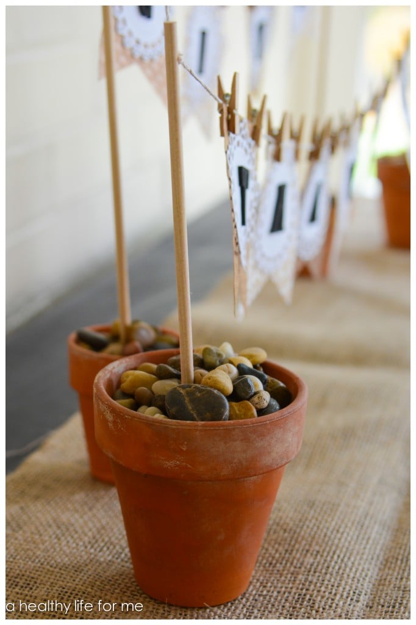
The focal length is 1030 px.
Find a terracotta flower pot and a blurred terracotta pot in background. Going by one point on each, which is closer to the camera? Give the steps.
Terracotta flower pot: pixel (195, 489), depth ≈ 52.4 cm
Blurred terracotta pot in background: pixel (396, 199), depth ≈ 119.4 cm
Compare the depths: 52.4 < 119.4
Closer to the camera: terracotta flower pot
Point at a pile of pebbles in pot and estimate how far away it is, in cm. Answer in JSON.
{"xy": [208, 390], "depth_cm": 52.7}
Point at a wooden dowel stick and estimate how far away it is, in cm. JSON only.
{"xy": [179, 204], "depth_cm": 52.9}
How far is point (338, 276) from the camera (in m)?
1.107
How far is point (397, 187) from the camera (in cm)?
117.7
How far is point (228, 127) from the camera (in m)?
0.575
